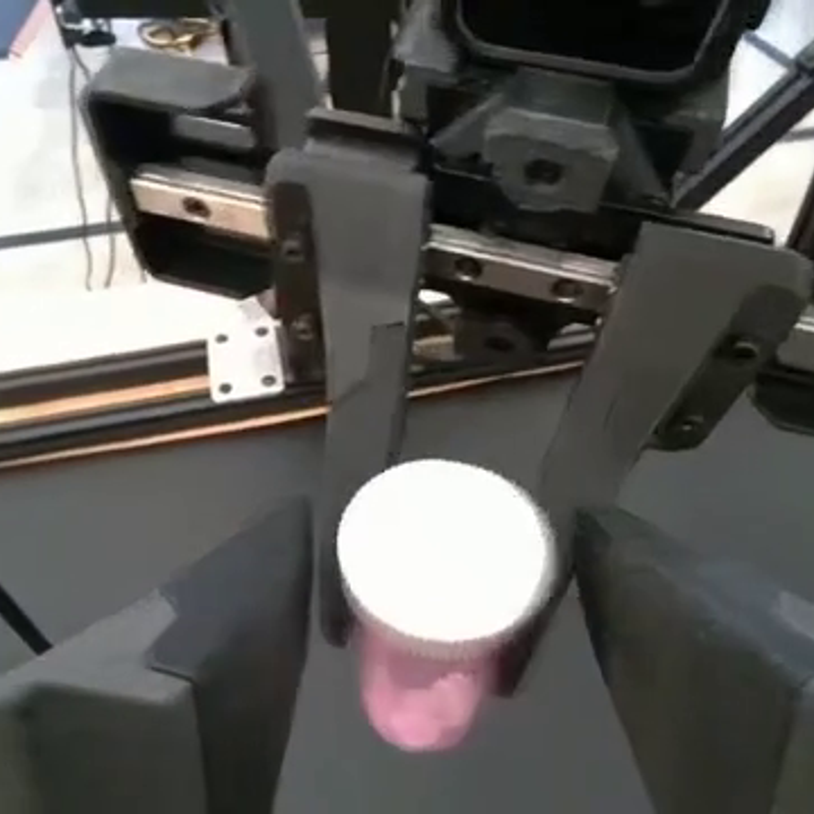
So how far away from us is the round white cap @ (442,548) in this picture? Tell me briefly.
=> The z-distance from the camera to the round white cap @ (442,548) is 9.4 cm.
